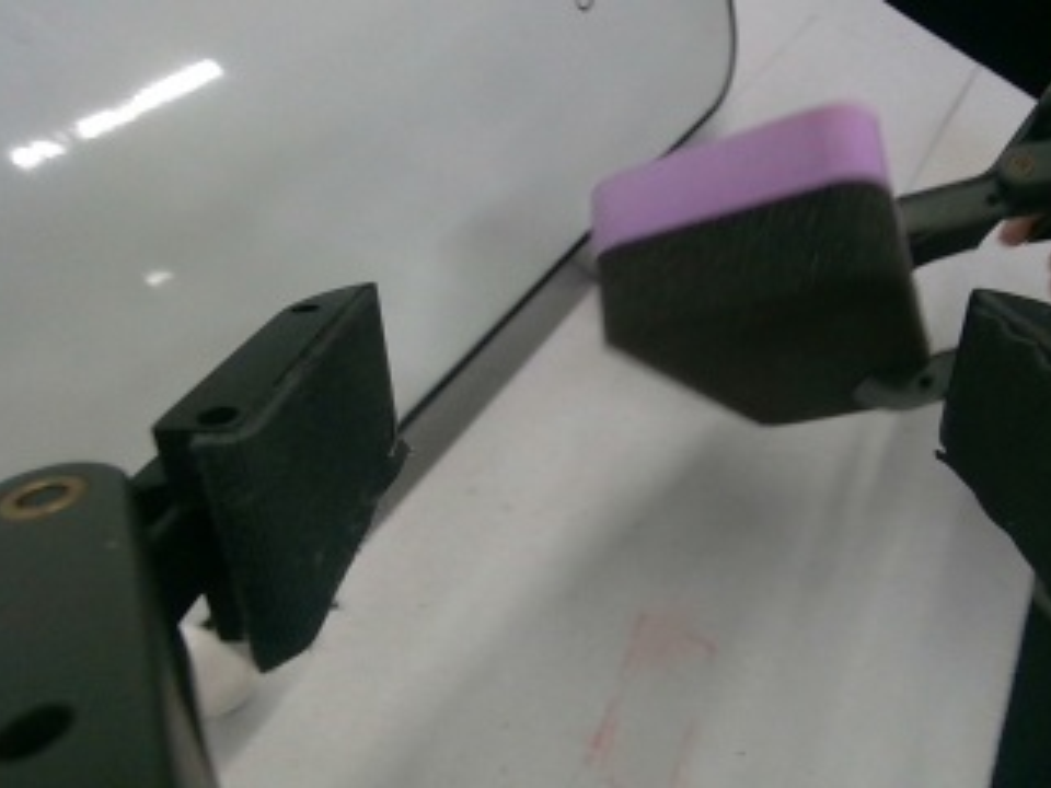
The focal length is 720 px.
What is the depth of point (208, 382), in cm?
7.4
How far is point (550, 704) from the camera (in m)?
0.187
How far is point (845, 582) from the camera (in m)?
0.233
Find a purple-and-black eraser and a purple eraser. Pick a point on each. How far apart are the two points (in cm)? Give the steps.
Purple-and-black eraser: at (757, 270), depth ≈ 13.5 cm
Purple eraser: at (819, 149), depth ≈ 13.4 cm
Difference in the image plane ≈ 2.6 cm
Depth difference = 13.5 - 13.4 = 0.1 cm
Distance = sqrt(difference in the image plane^2 + depth difference^2) = sqrt(2.6^2 + 0.1^2) = 2.6 cm
